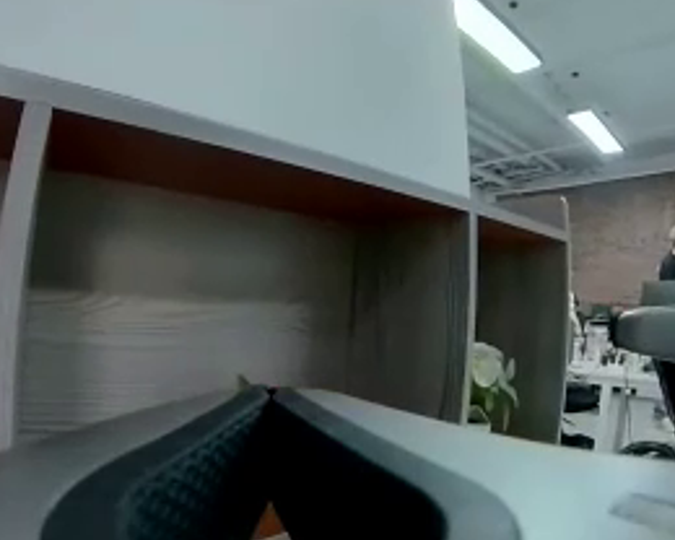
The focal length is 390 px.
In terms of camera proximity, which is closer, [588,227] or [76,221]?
[76,221]

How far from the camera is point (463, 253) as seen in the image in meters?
0.320

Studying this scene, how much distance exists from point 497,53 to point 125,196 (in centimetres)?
234.0

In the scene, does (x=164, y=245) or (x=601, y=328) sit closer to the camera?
(x=164, y=245)

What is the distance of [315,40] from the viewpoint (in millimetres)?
382

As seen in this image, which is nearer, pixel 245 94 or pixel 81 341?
pixel 81 341

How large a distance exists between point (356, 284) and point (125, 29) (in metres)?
0.324

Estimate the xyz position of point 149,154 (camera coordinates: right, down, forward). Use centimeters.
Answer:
(-9.9, -6.0, 18.4)

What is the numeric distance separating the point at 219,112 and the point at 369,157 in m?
0.188

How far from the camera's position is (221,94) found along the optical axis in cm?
31.2

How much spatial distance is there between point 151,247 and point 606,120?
4.877m

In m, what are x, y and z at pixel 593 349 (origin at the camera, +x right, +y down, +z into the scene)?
(1.491, 0.489, 2.177)

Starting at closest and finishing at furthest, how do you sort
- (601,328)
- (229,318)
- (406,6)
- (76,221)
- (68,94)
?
(68,94), (76,221), (229,318), (406,6), (601,328)

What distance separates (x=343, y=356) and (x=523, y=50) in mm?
2277

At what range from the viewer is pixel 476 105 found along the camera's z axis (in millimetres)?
3556

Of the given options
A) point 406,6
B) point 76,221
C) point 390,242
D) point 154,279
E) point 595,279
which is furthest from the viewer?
point 595,279

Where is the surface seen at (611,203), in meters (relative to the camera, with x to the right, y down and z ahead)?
(3.427, -0.709, 4.488)

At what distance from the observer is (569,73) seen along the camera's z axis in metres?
2.924

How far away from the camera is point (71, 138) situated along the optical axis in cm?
15.7

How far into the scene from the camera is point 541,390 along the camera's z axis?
49.8cm

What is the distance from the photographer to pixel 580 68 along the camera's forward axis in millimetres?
2835

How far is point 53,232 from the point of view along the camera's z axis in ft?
0.741

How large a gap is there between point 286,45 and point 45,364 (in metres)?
0.364
